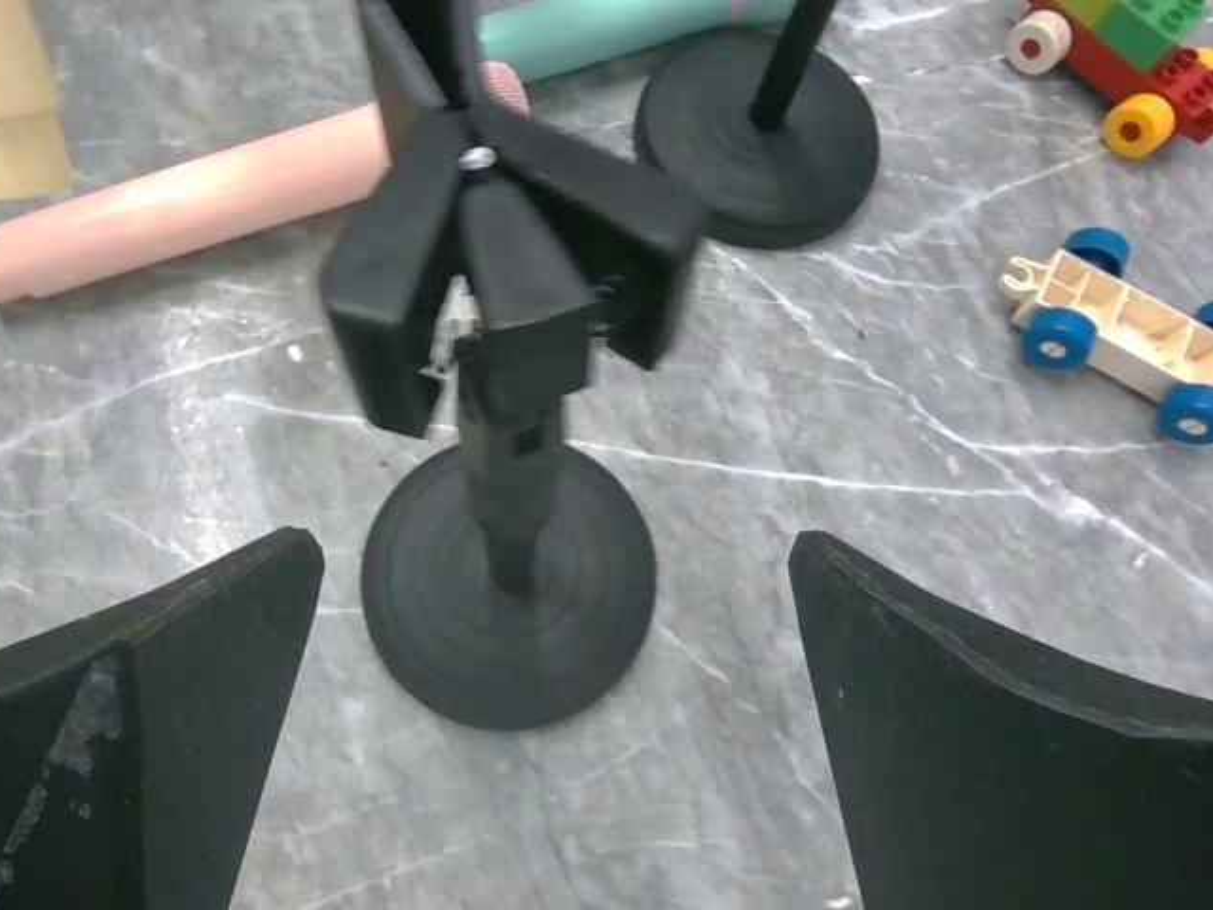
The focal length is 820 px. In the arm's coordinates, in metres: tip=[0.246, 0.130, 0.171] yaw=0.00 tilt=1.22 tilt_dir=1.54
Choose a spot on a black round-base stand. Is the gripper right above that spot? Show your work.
Black round-base stand: pixel (506, 571)
Going straight down, the gripper lands at: (530, 651)
Gap right in the picture ≈ -0.009 m
Gap up in the picture ≈ 0.024 m
Picture right, in the arm's axes = (cos(yaw), sin(yaw)) = (cos(0.00), sin(0.00)) = (1.000, 0.000)
Picture up, in the arm's axes = (-sin(yaw), cos(yaw)) = (0.000, 1.000)
Move = gap right × picture right + gap up × picture up = -0.009 × (1.000, 0.000) + 0.024 × (0.000, 1.000) = (-0.009, 0.024) m
Target = tip + move = (0.246, 0.130) + (-0.009, 0.024) = (0.237, 0.154) m
Distance to move = √((-0.009)² + 0.024²) = 0.026 m
Lined up (within 0.02 m)? 0.026 ≥ 0.02, so no
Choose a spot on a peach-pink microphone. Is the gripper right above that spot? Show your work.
Peach-pink microphone: pixel (188, 200)
Going straight down, the gripper lands at: (530, 651)
Gap right in the picture ≈ -0.139 m
Gap up in the picture ≈ 0.170 m
Picture right, in the arm's axes = (cos(yaw), sin(yaw)) = (cos(0.00), sin(0.00)) = (1.000, 0.000)
Picture up, in the arm's axes = (-sin(yaw), cos(yaw)) = (0.000, 1.000)
Move = gap right × picture right + gap up × picture up = -0.139 × (1.000, 0.000) + 0.170 × (0.000, 1.000) = (-0.139, 0.170) m
Target = tip + move = (0.246, 0.130) + (-0.139, 0.170) = (0.107, 0.300) m
Distance to move = √((-0.139)² + 0.170²) = 0.220 m
Lined up (within 0.02 m)? 0.220 ≥ 0.02, so no
